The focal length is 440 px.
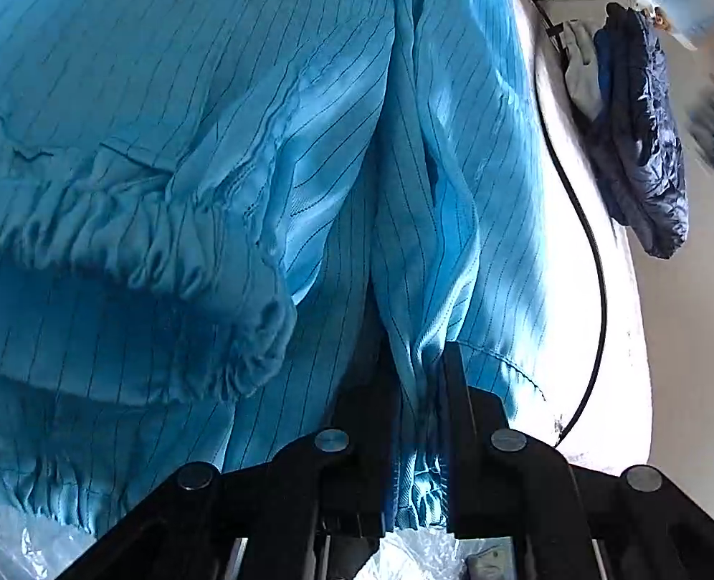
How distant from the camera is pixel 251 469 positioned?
0.077 meters

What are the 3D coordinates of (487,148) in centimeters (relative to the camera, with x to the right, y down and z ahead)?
(5.2, -5.7, 16.7)

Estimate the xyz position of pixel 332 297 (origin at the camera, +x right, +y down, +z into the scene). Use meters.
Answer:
(-0.007, 0.002, 0.121)

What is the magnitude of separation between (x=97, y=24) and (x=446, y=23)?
0.146 metres

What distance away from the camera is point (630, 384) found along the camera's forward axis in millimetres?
443

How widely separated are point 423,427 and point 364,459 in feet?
0.096

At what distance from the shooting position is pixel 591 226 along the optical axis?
17.24 inches

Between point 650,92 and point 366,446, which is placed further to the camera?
point 650,92

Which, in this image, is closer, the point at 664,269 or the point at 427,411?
the point at 427,411

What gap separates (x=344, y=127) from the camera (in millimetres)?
117

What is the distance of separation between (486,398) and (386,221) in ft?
0.196

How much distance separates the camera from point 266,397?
104 millimetres

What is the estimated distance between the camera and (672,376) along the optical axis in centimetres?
97.3

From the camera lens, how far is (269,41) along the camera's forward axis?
0.112 meters

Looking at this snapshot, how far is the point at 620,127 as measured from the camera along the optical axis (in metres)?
0.433

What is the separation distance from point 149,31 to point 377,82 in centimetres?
7.5

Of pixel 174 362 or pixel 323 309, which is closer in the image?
pixel 174 362
